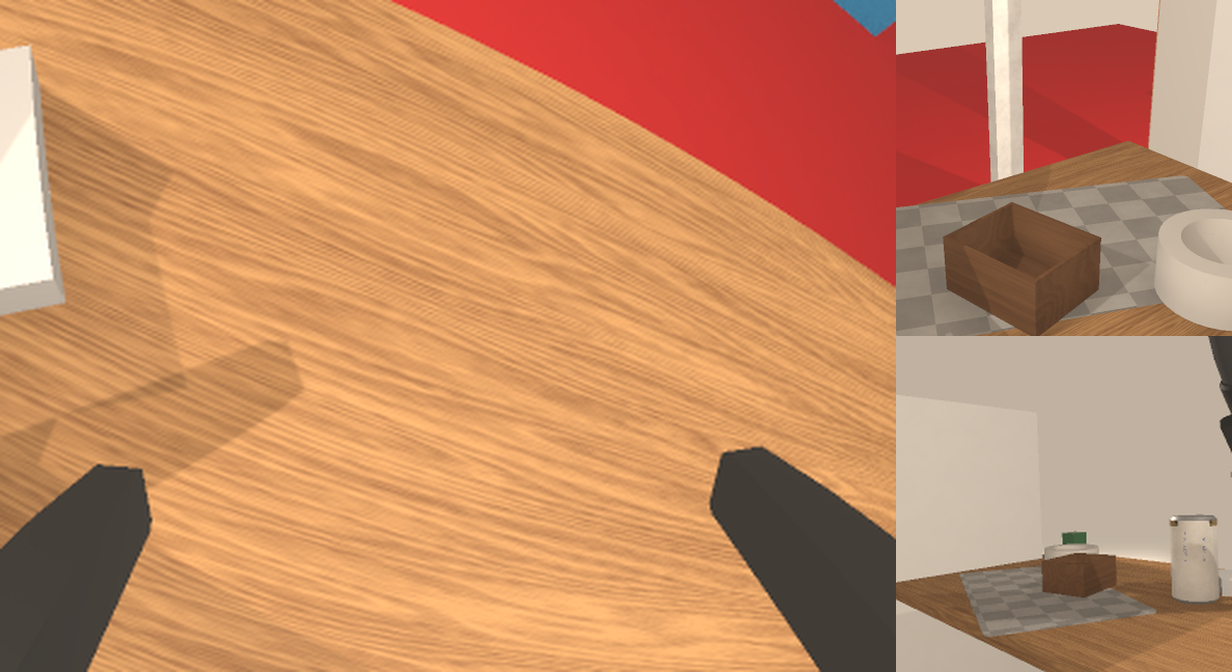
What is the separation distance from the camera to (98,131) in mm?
190

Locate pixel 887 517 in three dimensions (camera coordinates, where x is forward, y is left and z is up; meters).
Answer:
(0.303, -0.243, -0.109)

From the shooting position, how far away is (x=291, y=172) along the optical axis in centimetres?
21.5

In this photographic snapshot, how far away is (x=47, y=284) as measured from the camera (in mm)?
156

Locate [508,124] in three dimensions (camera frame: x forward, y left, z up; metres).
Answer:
(0.257, -0.026, 0.085)

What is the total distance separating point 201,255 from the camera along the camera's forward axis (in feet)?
0.65

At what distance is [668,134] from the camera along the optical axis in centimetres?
158.3

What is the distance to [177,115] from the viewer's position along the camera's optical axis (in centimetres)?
20.3

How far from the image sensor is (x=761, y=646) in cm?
25.0

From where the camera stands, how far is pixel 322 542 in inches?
7.58

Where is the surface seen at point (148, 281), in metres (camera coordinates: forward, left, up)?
(0.188, 0.092, 0.015)

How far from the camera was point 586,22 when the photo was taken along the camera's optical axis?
1576 millimetres
